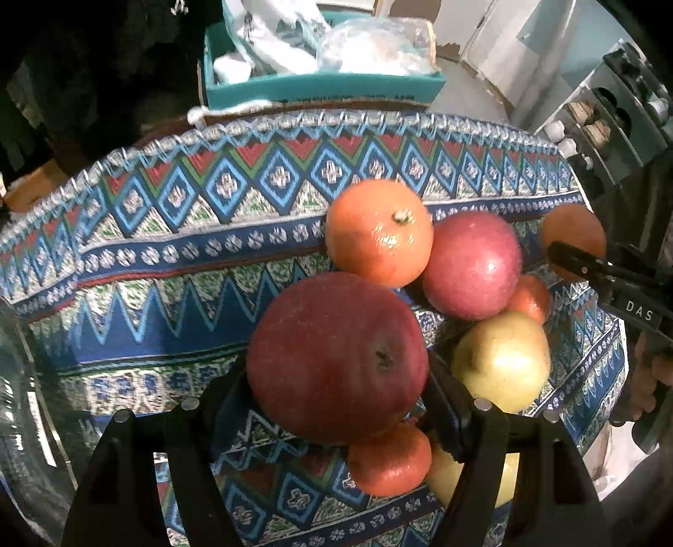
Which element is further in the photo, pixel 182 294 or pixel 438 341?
pixel 438 341

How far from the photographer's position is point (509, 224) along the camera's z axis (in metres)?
0.212

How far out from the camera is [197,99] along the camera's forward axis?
16.21 inches

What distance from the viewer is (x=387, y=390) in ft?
0.244

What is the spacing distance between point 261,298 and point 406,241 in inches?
3.46

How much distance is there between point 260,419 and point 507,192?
0.299m

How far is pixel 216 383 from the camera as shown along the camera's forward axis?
0.251 feet

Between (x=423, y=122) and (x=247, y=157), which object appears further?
(x=423, y=122)

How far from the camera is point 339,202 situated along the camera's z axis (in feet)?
0.433

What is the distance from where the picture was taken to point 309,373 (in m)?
0.071

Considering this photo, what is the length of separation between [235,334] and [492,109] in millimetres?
1519

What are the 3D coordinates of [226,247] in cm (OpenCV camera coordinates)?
(-6.7, -2.2, 14.9)

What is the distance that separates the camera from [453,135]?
0.201m

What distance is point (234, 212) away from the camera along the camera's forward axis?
153 millimetres

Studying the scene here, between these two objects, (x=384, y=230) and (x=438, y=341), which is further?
(x=438, y=341)

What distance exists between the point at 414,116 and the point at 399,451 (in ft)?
0.831

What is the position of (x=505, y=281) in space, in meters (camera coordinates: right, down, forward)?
(0.096, -0.001, 0.123)
